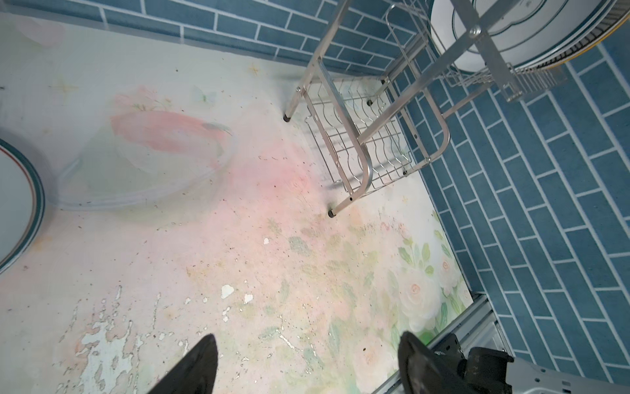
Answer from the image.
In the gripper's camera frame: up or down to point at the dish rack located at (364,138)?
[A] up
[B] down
A
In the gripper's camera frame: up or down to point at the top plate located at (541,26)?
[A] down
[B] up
B
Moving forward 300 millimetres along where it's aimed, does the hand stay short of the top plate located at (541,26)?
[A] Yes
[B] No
B
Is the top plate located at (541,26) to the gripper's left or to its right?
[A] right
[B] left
A
